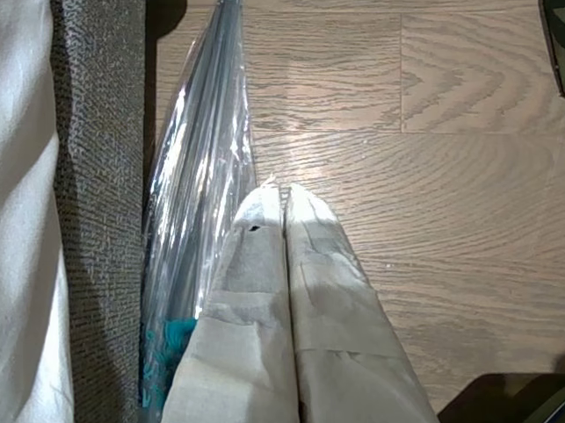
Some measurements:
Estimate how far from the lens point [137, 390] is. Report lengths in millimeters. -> about 452 mm
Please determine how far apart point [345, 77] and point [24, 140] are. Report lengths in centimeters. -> about 43.9 cm
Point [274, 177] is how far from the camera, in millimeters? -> about 606 mm
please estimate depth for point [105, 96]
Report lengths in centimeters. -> about 35.4 cm
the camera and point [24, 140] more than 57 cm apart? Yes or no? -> no
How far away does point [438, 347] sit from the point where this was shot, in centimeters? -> about 59.8 cm
